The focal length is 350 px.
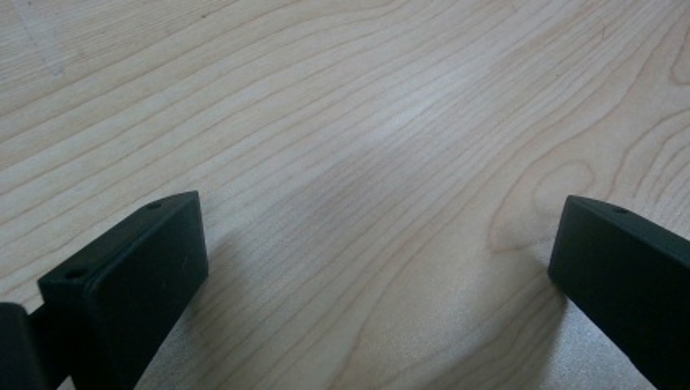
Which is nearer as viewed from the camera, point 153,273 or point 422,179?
point 153,273

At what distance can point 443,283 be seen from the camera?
94mm

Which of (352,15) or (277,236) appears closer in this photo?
(277,236)

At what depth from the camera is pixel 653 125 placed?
0.378 ft

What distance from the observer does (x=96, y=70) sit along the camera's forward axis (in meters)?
0.124

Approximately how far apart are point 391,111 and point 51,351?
0.334ft

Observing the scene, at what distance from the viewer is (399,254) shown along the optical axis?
0.097 m

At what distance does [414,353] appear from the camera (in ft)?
0.284

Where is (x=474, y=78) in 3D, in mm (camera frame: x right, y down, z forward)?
(46, -41, 123)

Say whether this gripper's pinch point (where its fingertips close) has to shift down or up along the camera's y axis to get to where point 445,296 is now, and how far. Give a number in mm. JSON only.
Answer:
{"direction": "down", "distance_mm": 20}

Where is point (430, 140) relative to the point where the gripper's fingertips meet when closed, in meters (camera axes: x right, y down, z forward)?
(0.017, -0.024, 0.000)

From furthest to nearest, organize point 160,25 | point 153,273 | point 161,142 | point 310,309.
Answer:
1. point 160,25
2. point 161,142
3. point 310,309
4. point 153,273

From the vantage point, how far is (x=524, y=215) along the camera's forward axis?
102 mm

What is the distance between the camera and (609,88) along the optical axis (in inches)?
4.80

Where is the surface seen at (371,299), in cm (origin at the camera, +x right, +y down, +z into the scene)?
(0.7, 2.8, 9.2)

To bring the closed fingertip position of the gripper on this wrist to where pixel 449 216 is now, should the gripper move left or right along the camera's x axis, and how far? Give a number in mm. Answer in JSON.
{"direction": "right", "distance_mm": 20}

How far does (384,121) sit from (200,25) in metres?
0.082

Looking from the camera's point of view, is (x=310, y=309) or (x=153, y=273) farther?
(x=310, y=309)

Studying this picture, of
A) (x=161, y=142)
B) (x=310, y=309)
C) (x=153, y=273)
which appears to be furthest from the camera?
(x=161, y=142)

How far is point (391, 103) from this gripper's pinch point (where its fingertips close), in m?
0.038

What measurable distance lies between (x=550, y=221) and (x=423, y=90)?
0.058 m

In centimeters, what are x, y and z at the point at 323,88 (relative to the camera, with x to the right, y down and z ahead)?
(-0.7, -3.6, 12.1)

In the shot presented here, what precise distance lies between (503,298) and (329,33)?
10.8 centimetres

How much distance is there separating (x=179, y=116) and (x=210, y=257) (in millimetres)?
51

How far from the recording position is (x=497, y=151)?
11.1cm

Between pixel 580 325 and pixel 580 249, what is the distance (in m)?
0.027

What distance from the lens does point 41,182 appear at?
105 millimetres
